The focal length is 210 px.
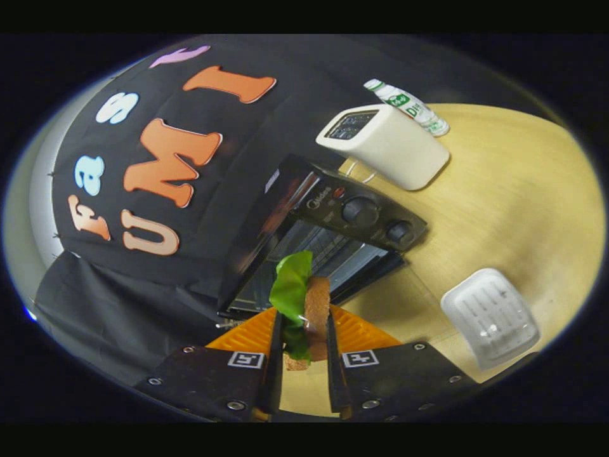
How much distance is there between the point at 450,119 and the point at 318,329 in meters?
0.462

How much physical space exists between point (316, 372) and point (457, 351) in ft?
0.820

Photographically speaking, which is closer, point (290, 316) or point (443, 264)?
point (290, 316)

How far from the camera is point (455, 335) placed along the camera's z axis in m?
0.151

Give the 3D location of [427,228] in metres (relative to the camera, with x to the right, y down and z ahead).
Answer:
(0.177, -0.001, 0.262)

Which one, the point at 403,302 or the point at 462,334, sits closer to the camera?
the point at 462,334

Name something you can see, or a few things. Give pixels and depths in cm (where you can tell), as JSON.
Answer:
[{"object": "toaster oven", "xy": [330, 238]}, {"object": "sandwich", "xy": [311, 317], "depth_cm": 11.9}]

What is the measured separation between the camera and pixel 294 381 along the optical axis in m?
0.305

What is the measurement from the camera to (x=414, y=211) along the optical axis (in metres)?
0.295

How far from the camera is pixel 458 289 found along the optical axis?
0.172 m

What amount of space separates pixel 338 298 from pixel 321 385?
18.7 cm

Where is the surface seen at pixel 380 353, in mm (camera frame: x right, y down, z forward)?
(33, 60, 68)

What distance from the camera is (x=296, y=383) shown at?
11.73 inches

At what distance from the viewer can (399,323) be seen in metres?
0.224

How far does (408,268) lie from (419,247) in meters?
0.037

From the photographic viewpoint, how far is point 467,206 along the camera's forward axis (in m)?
0.215

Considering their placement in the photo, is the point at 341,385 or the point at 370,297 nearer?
the point at 341,385

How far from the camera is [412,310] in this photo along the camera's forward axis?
0.220 metres
